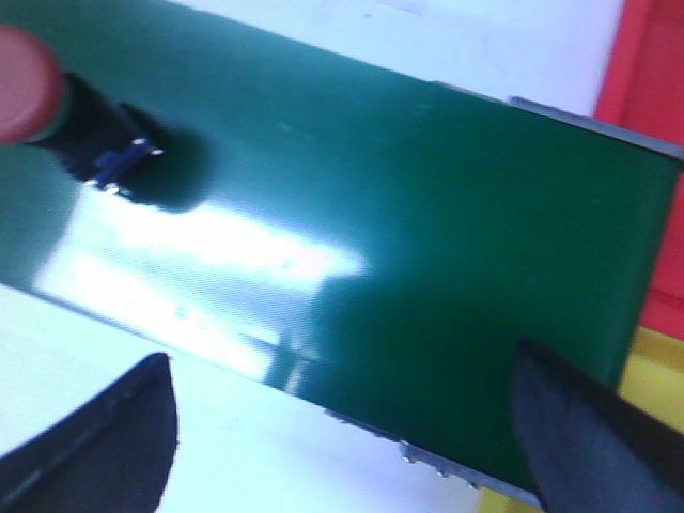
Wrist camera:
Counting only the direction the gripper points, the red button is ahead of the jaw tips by 7.2 cm.
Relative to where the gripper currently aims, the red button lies 9.8 cm to the left and 6.5 cm up.
